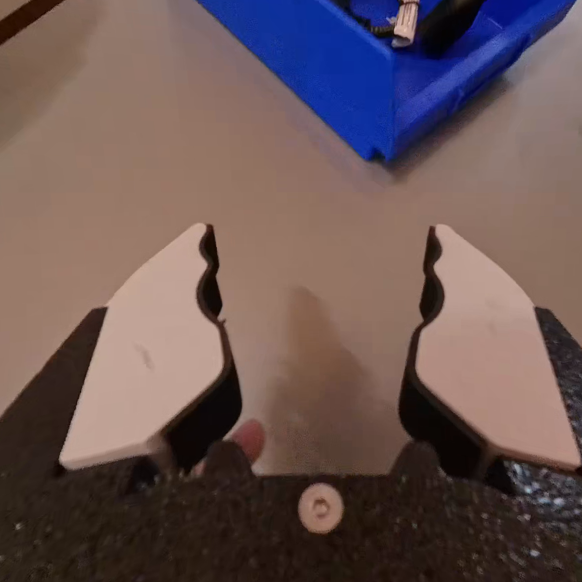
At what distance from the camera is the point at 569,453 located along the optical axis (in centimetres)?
5.8

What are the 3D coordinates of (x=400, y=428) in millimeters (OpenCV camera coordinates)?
(66, 78, 217)

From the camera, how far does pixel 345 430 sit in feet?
0.72

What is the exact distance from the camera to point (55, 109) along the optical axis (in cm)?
27.7

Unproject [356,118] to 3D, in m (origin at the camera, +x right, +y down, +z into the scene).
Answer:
(0.043, -0.111, 0.221)

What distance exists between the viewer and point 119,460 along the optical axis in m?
0.06

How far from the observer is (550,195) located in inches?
9.73

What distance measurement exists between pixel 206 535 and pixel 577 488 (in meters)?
0.05

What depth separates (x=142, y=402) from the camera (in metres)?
0.07

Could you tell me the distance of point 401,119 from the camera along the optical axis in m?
0.21

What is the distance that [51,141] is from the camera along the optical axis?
27.0 centimetres

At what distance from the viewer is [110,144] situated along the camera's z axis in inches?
10.56

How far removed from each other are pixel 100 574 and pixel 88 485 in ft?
0.05

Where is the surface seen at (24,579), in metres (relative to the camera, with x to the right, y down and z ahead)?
(-0.032, 0.035, 0.053)
